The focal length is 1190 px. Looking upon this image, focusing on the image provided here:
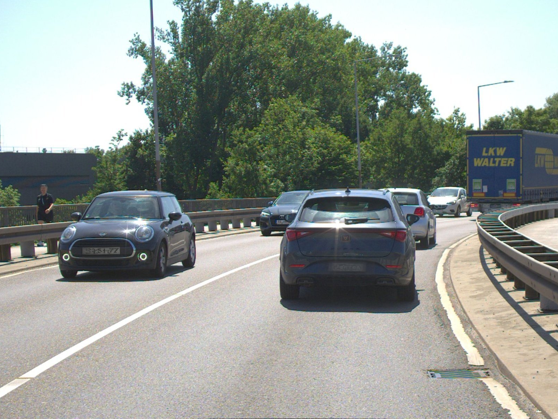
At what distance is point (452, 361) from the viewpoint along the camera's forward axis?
34.0 feet

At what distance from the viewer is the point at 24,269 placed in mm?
21056

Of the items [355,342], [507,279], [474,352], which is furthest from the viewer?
[507,279]

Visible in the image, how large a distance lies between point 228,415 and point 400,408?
1.19 m

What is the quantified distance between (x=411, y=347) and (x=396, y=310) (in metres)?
3.34

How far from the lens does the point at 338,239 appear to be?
46.6 ft

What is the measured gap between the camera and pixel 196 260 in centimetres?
2366

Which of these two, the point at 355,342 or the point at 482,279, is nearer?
the point at 355,342

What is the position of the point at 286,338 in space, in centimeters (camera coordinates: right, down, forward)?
(7, 127, 1179)

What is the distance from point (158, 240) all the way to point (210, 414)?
1170 centimetres

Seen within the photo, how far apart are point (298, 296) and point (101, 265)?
5.57m

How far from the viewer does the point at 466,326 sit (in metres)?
12.5

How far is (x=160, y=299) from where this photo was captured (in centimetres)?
1574

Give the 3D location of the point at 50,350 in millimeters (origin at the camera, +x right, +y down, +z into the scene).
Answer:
(-2121, 1294, 11110)

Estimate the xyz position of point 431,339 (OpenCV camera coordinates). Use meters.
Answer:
(1.52, 1.28, 11.91)

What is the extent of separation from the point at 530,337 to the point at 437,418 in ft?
11.4

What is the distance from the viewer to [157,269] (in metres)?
19.7

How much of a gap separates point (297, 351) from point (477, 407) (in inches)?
113

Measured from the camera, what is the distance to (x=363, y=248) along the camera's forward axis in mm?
14188

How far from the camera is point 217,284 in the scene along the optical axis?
713 inches

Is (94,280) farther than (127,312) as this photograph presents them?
Yes

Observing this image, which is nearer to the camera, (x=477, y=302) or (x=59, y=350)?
(x=59, y=350)

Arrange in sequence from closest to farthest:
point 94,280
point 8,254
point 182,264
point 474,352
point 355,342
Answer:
point 474,352
point 355,342
point 94,280
point 182,264
point 8,254
